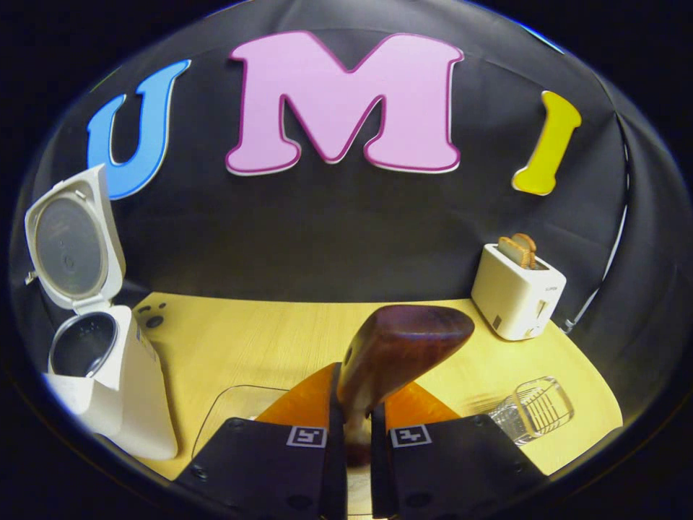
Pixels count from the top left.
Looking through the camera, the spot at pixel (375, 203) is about 0.375 m away.
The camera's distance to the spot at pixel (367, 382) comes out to 0.070 m.
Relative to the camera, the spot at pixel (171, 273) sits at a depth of 0.459 m.
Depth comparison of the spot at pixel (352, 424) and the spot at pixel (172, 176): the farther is the spot at pixel (172, 176).
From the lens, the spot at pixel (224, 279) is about 0.482 m away.
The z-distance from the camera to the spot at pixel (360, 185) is 0.348 m.
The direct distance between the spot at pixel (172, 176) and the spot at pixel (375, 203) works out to 0.367 m.
